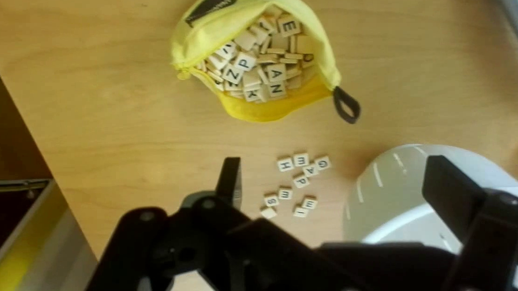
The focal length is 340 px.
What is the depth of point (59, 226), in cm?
104.7
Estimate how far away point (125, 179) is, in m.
0.469
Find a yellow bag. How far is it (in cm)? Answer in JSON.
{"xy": [228, 10], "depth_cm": 30.2}
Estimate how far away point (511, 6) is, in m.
0.339
